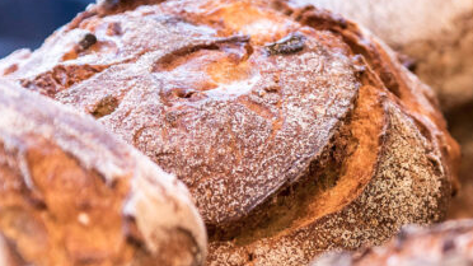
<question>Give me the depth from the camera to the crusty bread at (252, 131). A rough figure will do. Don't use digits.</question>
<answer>Forty-two centimetres.</answer>
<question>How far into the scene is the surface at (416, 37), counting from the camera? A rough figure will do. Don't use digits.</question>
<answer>Fifty-six centimetres.</answer>
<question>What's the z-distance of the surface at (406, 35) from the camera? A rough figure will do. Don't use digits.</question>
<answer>Fifty-six centimetres.</answer>
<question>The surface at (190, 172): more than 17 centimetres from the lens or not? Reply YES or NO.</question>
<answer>YES.</answer>
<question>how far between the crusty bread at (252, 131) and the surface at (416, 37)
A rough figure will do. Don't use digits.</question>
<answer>Eighteen centimetres.</answer>
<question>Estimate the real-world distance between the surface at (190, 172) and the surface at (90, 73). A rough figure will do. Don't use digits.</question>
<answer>Seven centimetres.</answer>
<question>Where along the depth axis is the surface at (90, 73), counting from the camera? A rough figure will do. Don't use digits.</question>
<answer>Forty-five centimetres.</answer>
